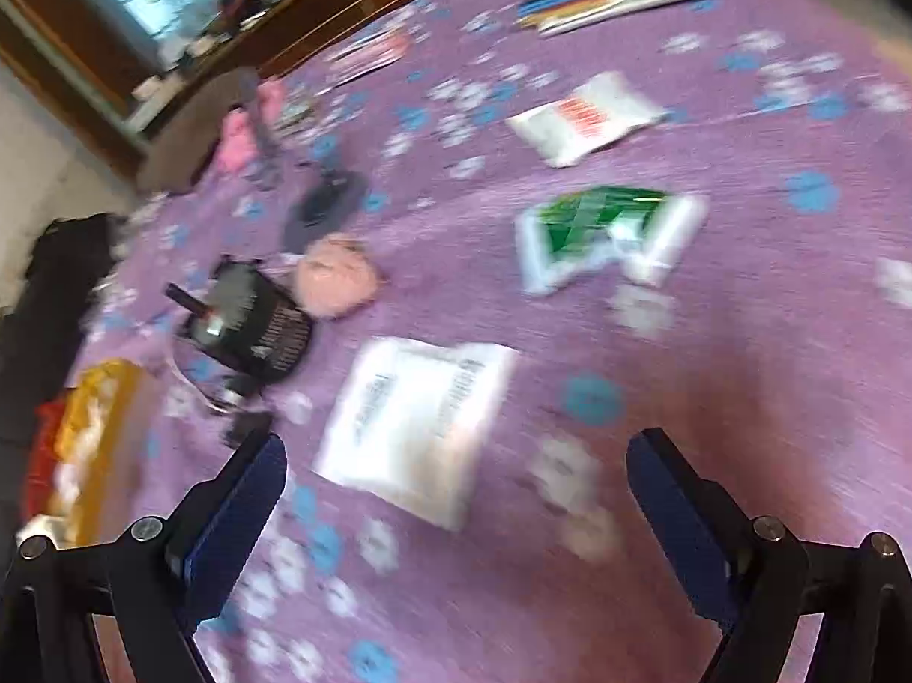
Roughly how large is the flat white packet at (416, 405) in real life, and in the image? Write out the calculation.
Real span ≈ 7.4 cm
Edge pixels: (385, 501), (437, 346)
Span in pixels = √((437 − 385)² + (501 − 346)²) = 163 px
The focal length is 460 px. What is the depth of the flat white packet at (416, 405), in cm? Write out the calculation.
Depth = focal length × real span / span in pixels = 460 × 7.4 / 163 = 20.9 cm
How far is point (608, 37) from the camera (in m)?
0.295
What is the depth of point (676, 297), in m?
0.170
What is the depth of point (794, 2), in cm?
21.9
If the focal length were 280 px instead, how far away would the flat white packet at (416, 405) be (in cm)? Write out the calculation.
Depth = focal length × real span / span in pixels = 280 × 7.4 / 163 = 12.7 cm
